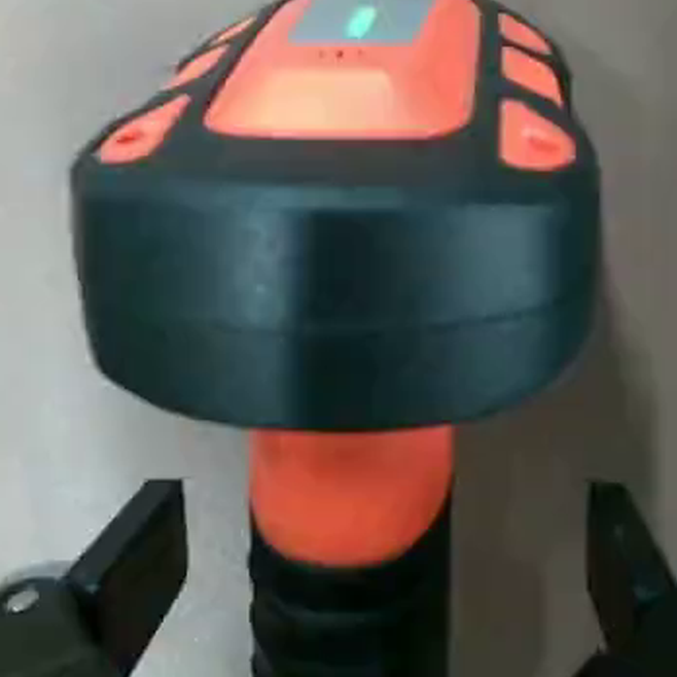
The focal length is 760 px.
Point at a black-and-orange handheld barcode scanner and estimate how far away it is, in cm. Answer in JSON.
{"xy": [335, 238], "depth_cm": 8.1}
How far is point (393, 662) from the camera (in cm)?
10.9
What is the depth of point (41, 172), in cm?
17.4
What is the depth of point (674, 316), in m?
0.174
